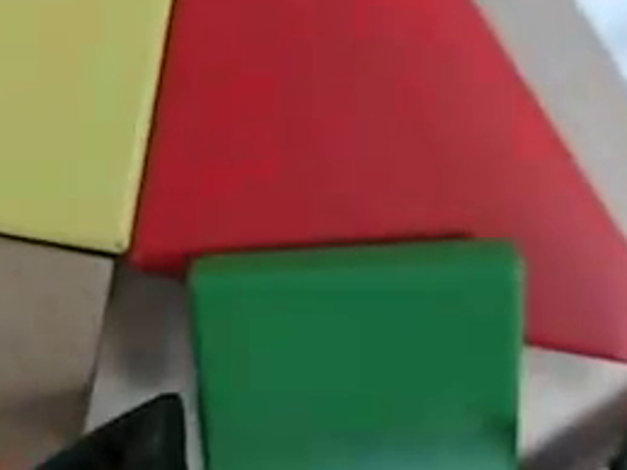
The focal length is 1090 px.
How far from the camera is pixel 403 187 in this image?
12.1cm

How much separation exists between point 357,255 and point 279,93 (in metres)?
0.020

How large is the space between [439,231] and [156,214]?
0.031 metres

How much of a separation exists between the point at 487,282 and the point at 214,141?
0.033 m

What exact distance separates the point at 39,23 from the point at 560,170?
59 mm

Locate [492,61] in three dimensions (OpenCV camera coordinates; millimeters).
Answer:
(19, -19, 121)

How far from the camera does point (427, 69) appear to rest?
0.120 m

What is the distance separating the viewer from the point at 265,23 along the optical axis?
0.119 m

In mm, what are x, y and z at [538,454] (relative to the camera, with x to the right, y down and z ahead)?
(27, 26, 131)

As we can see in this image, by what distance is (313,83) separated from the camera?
119 millimetres

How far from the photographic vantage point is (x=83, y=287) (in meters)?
0.120

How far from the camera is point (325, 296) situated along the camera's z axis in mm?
114

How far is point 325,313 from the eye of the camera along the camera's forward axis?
0.115 meters

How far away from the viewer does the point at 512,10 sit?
0.121 meters

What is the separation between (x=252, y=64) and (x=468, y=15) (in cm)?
2.4

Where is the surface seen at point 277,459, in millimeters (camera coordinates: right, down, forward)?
(-4, 24, 117)

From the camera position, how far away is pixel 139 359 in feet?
0.417
